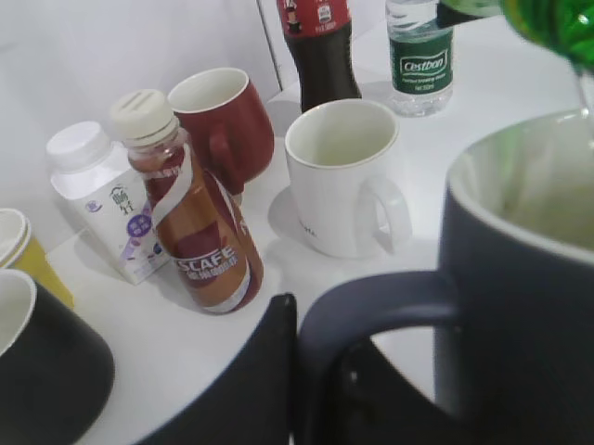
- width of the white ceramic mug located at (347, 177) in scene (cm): 8
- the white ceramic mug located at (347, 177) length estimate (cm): 12
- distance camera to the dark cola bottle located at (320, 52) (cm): 40
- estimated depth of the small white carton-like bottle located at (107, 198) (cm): 33
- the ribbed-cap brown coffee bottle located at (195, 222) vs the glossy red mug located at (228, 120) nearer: ribbed-cap brown coffee bottle
